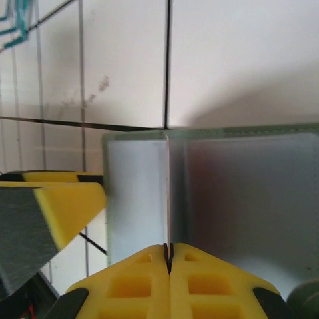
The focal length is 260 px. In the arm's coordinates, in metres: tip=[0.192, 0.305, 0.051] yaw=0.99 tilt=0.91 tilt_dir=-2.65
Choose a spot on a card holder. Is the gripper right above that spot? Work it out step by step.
Card holder: pixel (271, 200)
Going straight down, the gripper lands at: (230, 235)
Gap right in the picture ≈ 0.019 m
Gap up in the picture ≈ 0.018 m
Picture right, in the arm's axes = (cos(yaw), sin(yaw)) = (cos(0.99), sin(0.99)) = (0.549, 0.836)
Picture up, in the arm's axes = (-sin(yaw), cos(yaw)) = (-0.836, 0.549)
Move = gap right * picture right + gap up * picture up = 0.019 * (0.549, 0.836) + 0.018 * (-0.836, 0.549) = (-0.005, 0.026) m
Target = tip + move = (0.192, 0.305) + (-0.005, 0.026) = (0.187, 0.331) m
Length of the move = sqrt((-0.005)^2 + 0.026^2) = 0.026 m
Lined up (within 0.02 m)? 0.026 >= 0.02, so no
